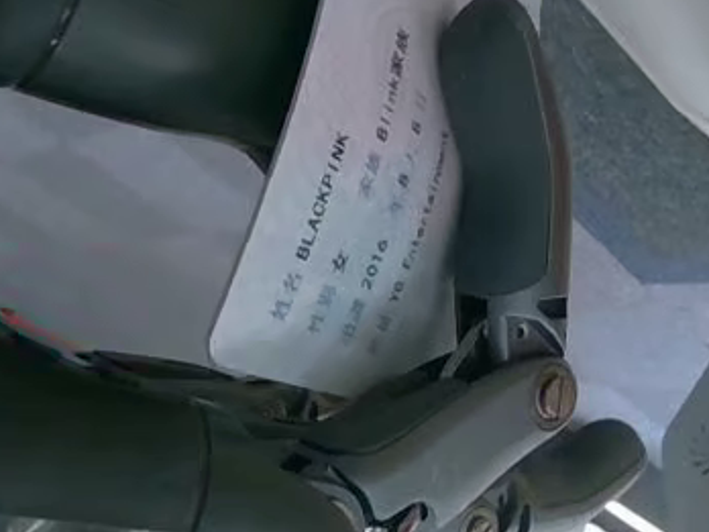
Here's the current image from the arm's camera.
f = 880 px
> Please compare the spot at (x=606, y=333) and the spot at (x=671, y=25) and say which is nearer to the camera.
The spot at (x=671, y=25).
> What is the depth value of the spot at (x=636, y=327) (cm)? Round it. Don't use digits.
Two hundred twenty-one centimetres.
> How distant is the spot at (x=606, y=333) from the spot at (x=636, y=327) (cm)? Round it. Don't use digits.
Fourteen centimetres.
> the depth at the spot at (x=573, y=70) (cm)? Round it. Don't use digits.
One hundred forty-five centimetres.
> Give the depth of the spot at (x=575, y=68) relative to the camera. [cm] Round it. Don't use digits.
One hundred forty-five centimetres.
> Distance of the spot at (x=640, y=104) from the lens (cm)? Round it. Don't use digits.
One hundred forty-four centimetres.
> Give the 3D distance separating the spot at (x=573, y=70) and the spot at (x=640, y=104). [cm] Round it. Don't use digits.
Thirteen centimetres.
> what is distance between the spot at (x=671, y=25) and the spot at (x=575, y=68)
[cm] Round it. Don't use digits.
One hundred thirty-seven centimetres.
